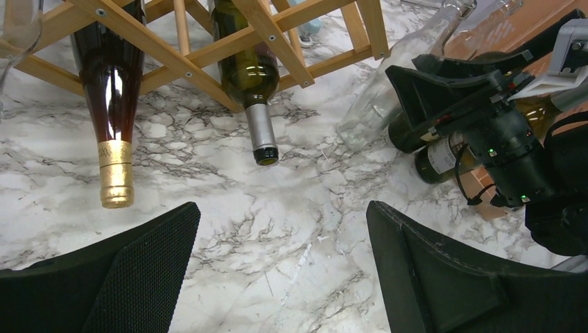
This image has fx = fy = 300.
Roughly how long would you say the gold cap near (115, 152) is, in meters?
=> Approx. 0.065 meters.
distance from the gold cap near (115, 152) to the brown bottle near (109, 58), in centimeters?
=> Approx. 9.7 centimeters.
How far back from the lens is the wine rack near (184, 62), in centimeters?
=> Approx. 32.1 centimeters.
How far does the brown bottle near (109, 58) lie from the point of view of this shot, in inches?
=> Approx. 11.8 inches.
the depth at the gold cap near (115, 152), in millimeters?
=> Approx. 289 millimeters.
